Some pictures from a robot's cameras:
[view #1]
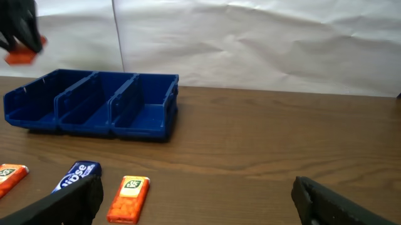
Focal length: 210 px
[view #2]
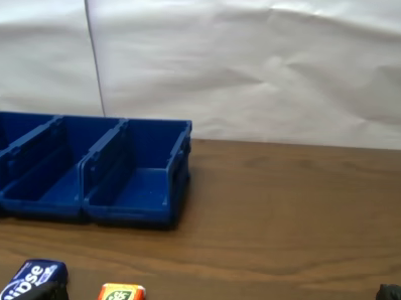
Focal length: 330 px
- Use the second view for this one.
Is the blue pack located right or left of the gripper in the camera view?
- left
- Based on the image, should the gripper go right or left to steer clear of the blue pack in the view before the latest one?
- right
